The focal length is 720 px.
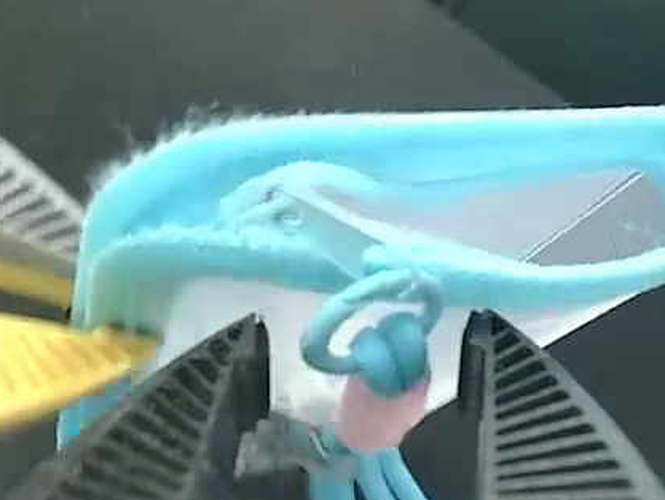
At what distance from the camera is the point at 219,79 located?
18.12 inches

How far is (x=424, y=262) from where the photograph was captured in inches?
5.58

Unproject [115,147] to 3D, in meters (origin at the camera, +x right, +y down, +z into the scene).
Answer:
(-0.122, -0.057, 0.402)

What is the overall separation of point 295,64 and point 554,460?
425mm

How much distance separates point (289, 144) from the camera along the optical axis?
135mm

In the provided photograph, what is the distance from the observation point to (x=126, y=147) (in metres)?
0.40

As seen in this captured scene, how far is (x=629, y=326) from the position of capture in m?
0.39

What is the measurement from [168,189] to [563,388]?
3.08 inches

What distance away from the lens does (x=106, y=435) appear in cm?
10.0

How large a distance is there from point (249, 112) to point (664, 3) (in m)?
0.47

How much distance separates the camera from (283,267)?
0.14 metres

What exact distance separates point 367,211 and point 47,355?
0.212 feet

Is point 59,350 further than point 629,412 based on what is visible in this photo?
No

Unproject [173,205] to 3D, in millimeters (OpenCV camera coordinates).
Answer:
(-31, -9, 140)

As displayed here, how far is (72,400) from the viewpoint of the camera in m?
0.13

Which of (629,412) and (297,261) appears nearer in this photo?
(297,261)

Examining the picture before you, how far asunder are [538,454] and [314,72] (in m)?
0.42

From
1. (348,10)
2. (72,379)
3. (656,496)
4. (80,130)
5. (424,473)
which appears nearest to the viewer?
(656,496)

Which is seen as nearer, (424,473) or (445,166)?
(445,166)

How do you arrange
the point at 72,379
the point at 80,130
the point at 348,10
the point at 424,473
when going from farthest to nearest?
the point at 348,10 > the point at 80,130 > the point at 424,473 > the point at 72,379

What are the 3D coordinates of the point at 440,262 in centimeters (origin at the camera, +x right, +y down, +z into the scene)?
(2.1, 0.2, 14.2)

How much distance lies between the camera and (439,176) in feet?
0.47

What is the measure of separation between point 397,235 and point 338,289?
0.66 inches
